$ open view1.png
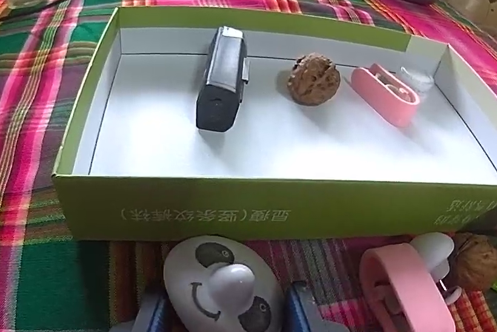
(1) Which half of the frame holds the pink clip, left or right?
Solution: right
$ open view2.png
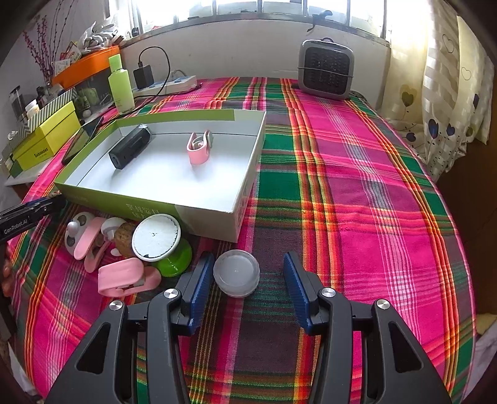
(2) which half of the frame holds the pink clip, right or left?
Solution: left
